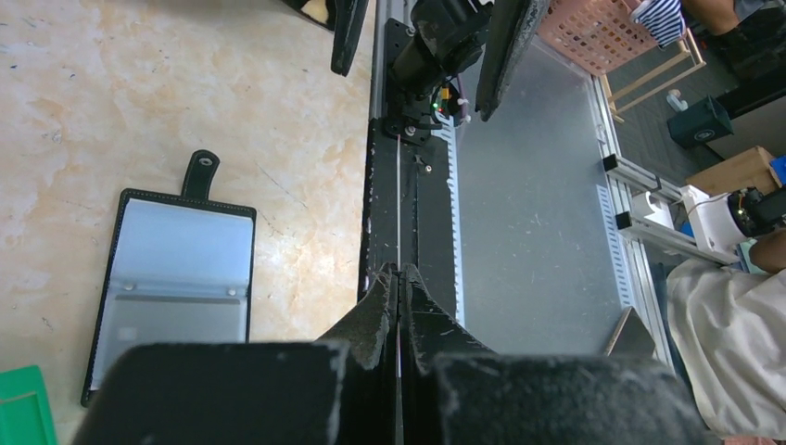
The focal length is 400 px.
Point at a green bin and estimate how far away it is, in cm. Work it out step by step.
Position in the image: (700, 124)
Opposite edges: (692, 104), (705, 142)
Span in the image = √((705 - 692)² + (142 - 104)²) = 40 px
Actual span ≈ 36.3 cm
Depth = focal length × actual span / span in the image = 400 × 36.3 / 40 = 363.0 cm
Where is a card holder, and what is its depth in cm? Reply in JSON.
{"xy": [175, 296], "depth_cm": 30.1}
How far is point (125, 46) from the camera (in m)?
0.353
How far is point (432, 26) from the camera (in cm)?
43.4
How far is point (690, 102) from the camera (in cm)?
394.1
